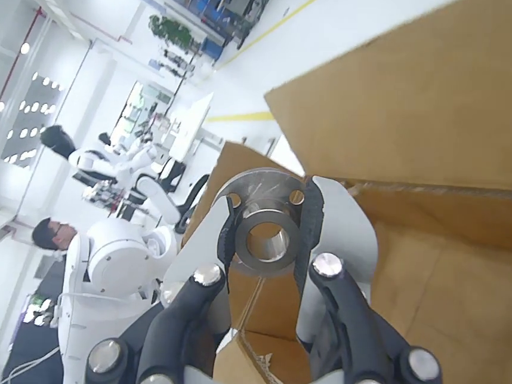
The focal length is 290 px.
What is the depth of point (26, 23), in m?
5.550
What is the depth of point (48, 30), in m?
5.889
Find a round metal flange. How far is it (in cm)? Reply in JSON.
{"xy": [266, 197], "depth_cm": 13.0}
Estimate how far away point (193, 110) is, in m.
2.525
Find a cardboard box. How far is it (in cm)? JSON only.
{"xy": [475, 129], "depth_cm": 16.3}
